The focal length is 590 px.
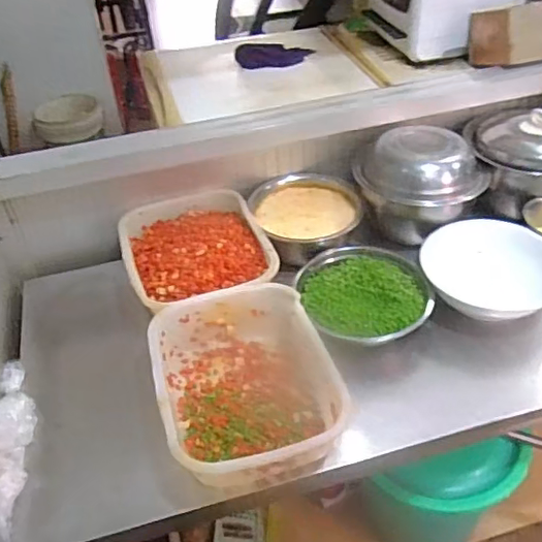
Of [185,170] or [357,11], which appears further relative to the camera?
[357,11]

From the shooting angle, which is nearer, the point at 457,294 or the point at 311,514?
the point at 457,294

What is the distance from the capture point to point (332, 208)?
1234 mm

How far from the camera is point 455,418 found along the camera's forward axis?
0.928 meters

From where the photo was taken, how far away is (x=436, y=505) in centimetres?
113.9

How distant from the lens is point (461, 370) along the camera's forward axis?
1016mm

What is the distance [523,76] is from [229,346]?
2.812 feet

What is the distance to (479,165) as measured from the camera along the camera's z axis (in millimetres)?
1195

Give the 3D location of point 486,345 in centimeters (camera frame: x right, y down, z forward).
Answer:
(38.4, 13.2, 105.1)

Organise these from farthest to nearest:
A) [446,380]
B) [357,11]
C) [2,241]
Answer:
1. [357,11]
2. [2,241]
3. [446,380]

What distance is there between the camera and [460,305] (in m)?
1.076

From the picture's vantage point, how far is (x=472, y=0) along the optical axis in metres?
1.345

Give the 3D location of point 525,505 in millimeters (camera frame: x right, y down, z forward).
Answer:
(591, 543, 1361)

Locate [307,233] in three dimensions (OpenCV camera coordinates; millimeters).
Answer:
(72, -74, 1185)

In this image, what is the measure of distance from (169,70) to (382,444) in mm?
1064

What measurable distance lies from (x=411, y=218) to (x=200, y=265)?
0.435m

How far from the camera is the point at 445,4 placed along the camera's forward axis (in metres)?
1.346

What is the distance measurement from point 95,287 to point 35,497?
0.392 m

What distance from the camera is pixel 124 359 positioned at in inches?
40.26

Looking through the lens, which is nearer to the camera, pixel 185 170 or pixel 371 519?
pixel 185 170

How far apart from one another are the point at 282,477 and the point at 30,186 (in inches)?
29.11

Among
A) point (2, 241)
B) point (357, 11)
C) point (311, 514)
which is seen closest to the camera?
point (2, 241)

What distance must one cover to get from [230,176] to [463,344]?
1.907 feet
